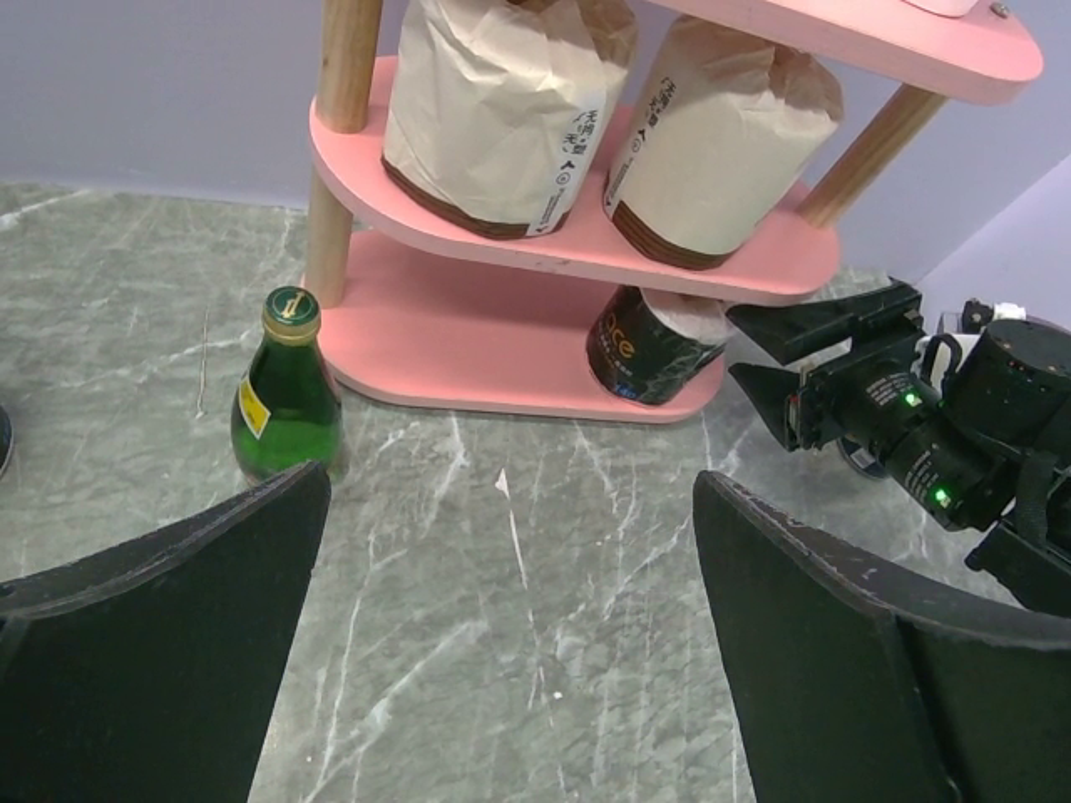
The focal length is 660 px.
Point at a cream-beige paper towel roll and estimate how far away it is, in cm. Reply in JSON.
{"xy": [738, 107], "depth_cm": 34.1}
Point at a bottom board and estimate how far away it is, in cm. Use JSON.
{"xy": [429, 330], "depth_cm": 54.7}
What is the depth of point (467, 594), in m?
0.471
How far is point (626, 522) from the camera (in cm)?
54.5
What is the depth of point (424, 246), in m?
0.383
